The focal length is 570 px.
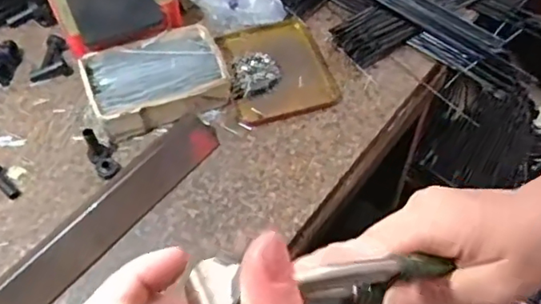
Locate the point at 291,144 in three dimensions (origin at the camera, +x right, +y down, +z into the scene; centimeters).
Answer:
(2.0, -0.7, 54.2)

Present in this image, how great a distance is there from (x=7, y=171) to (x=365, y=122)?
13.27 inches

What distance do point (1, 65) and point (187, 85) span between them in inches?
7.83

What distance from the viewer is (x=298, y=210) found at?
50.0 centimetres

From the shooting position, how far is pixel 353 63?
593 mm

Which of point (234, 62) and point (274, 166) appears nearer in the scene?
point (274, 166)

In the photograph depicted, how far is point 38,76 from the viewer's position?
1.919ft

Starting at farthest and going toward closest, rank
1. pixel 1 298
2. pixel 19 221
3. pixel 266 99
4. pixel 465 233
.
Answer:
pixel 266 99, pixel 19 221, pixel 1 298, pixel 465 233

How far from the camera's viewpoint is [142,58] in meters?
0.56

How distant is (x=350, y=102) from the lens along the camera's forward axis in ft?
1.89

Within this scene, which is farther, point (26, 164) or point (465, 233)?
point (26, 164)

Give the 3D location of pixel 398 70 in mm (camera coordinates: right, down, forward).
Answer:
(133, -84, 592)

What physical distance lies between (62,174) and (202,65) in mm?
170

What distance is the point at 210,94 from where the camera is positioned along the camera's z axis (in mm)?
543

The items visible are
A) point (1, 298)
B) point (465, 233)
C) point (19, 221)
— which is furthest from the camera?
point (19, 221)

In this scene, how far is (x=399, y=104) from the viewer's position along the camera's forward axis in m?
0.57

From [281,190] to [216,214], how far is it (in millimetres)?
62

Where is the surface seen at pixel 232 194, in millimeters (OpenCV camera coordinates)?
(-34, 38, 511)

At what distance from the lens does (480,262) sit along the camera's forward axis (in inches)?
10.56

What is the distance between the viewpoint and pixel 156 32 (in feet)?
1.89

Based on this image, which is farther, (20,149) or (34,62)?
(34,62)

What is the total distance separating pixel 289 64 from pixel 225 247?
21.7cm

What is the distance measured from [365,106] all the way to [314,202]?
4.86 inches
